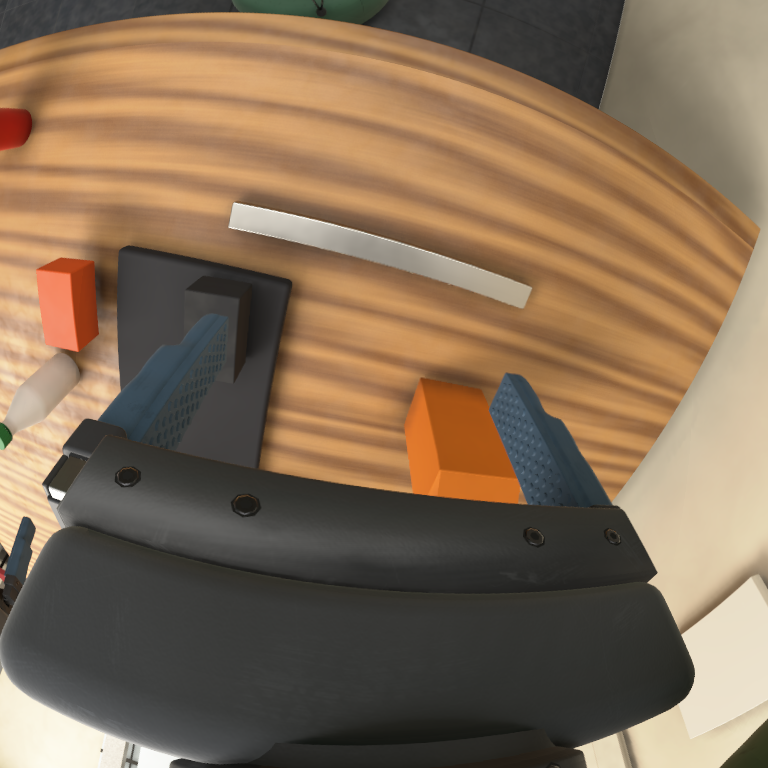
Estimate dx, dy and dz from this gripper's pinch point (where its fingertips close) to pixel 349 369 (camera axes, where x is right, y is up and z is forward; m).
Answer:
(-0.037, 0.011, 0.340)

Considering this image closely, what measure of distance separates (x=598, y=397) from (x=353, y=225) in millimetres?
427

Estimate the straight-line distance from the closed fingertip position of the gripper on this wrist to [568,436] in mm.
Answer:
79

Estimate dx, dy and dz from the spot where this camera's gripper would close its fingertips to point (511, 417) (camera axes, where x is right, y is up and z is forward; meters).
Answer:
(0.055, -0.020, -0.010)

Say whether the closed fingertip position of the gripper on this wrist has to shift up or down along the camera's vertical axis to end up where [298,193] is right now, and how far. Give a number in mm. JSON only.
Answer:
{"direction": "up", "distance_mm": 195}

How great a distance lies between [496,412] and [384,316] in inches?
12.50

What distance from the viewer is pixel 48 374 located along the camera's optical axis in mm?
408

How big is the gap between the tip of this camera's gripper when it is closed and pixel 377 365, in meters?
0.339

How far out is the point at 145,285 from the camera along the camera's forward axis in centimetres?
39.2

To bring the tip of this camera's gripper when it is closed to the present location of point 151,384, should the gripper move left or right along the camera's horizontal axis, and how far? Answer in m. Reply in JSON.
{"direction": "left", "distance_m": 0.056}

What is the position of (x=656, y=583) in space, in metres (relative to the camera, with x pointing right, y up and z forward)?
(0.563, -0.412, 0.600)

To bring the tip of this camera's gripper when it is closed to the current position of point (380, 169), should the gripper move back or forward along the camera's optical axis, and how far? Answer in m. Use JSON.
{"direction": "forward", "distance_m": 0.215}

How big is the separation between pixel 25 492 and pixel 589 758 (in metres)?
1.444

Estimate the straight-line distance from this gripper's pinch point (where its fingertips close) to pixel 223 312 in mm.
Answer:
265

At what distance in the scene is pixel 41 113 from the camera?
0.273 metres

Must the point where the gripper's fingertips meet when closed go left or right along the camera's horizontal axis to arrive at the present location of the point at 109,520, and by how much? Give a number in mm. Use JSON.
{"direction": "left", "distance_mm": 34}

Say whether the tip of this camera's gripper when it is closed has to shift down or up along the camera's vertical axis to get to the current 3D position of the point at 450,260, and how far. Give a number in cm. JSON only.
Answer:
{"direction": "up", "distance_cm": 12.7}

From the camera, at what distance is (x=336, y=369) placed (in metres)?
0.492

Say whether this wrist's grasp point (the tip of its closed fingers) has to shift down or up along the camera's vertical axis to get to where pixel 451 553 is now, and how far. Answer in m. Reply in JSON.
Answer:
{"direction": "down", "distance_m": 0.034}

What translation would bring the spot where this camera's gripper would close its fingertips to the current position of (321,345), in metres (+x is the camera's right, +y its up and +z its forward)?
(-0.070, 0.040, 0.321)
